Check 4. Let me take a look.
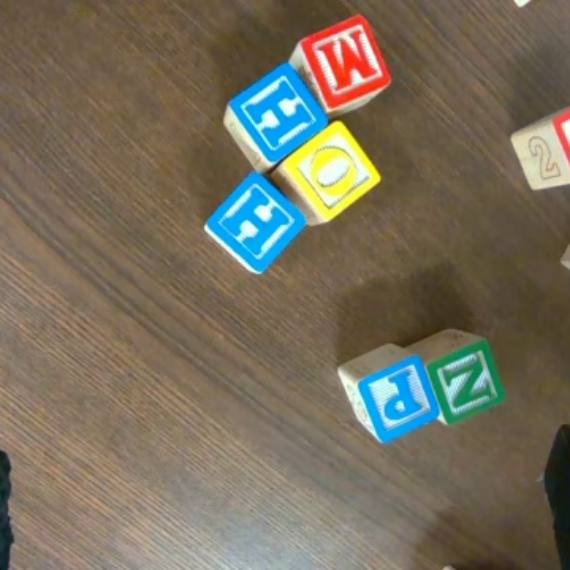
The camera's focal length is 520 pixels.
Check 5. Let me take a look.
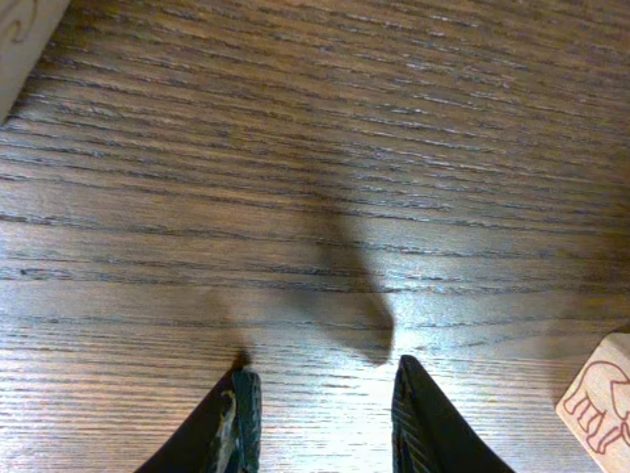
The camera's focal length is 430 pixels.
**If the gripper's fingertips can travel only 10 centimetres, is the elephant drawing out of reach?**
No

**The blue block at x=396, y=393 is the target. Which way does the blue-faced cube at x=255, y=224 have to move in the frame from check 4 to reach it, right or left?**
Right

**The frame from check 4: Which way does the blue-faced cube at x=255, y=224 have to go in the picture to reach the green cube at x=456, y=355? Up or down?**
Down

